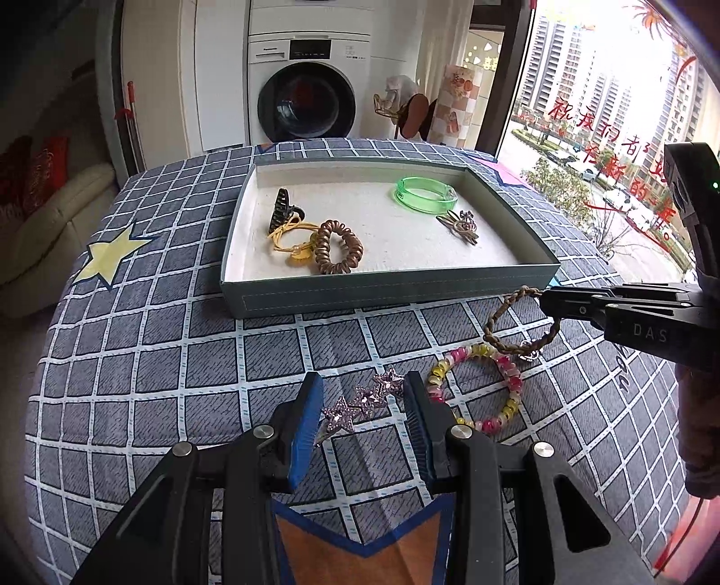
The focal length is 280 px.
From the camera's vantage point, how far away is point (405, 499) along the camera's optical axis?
121mm

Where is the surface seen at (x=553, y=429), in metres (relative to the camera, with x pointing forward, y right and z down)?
(0.149, 0.135, 0.086)

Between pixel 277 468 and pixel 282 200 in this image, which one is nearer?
pixel 277 468

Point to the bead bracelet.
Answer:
[477,387]

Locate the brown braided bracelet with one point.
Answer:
[518, 322]

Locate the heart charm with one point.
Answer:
[530,356]

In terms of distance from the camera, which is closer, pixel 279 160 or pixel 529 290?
pixel 529 290

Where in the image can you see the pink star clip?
(365,398)

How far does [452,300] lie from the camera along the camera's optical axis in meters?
0.217

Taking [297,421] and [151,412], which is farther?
[151,412]

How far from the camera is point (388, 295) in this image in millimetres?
196

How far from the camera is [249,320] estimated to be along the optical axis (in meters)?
0.185

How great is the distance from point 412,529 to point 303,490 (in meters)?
0.062

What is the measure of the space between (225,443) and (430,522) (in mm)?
121

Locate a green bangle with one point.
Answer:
(425,194)

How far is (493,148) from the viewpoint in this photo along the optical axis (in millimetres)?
1071

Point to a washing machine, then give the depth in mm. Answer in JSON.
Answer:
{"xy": [311, 86], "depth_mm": 943}

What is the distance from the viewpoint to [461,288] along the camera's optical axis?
0.678 feet

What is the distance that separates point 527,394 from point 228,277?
224 millimetres

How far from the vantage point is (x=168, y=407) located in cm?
13.4

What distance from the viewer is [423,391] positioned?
0.097 metres

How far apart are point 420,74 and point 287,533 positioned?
1667 mm

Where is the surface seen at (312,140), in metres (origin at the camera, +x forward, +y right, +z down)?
(0.437, -0.092, -0.306)
